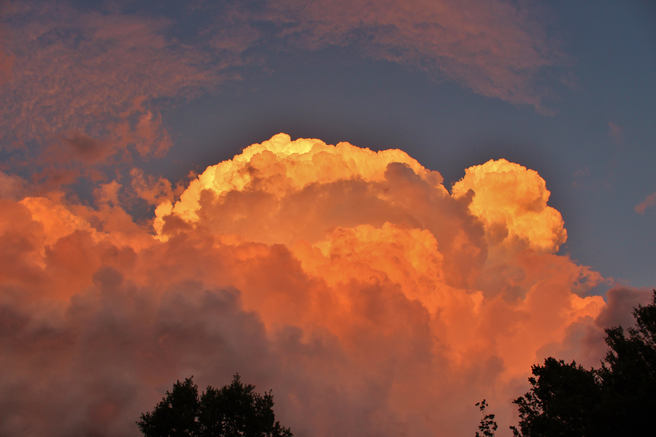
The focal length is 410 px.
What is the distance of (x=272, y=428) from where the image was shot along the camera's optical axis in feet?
183

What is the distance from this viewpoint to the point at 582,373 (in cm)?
5162

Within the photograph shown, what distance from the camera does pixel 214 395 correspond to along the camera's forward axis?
58.1m

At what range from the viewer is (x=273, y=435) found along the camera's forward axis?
55.2 metres

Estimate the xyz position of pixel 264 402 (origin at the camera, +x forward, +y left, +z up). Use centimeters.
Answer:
(5772, 906, -2615)

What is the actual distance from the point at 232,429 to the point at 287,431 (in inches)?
296

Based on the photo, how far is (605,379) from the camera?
46.4 metres

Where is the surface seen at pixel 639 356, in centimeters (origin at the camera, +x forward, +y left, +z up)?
(4697, -3603, -1599)

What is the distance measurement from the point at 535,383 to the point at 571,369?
689 centimetres

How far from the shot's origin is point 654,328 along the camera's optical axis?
158 ft

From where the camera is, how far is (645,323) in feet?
161

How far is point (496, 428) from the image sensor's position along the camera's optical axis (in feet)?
205

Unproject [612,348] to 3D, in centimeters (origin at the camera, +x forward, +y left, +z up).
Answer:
(5022, -3522, -1614)

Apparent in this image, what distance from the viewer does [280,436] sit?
5534 centimetres
